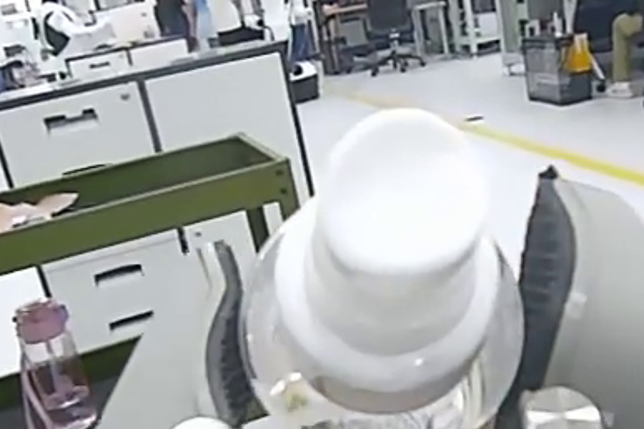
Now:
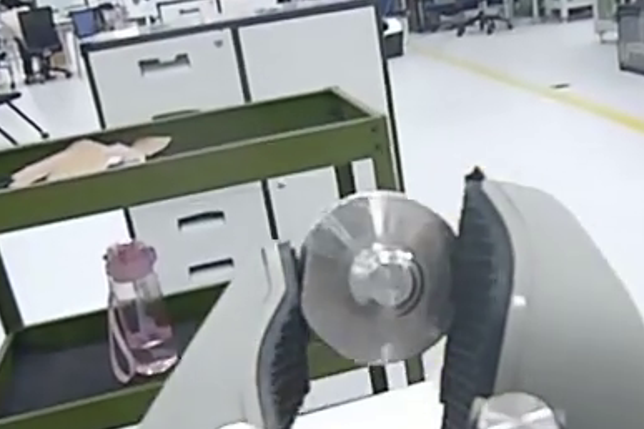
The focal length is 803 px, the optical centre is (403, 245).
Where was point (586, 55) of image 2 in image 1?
[496, 88]
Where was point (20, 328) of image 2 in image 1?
out of view
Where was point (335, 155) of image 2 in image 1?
[246, 200]
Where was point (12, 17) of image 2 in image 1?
out of view
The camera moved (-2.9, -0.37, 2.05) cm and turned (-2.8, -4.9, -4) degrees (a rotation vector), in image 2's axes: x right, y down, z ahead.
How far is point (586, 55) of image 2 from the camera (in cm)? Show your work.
Match in image 1: (496, 88)
Lens distortion: small
Corrected for the turn = (496, 88) rotated by (2.8, 4.9, 4) degrees = (580, 54)
Shift in x = 580 - 586 = -6 px, too small to triangulate
Depth ≈ 545.8 cm
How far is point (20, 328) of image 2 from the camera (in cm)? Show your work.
Match in image 1: out of view, so can't triangulate
Depth ≈ 146.8 cm
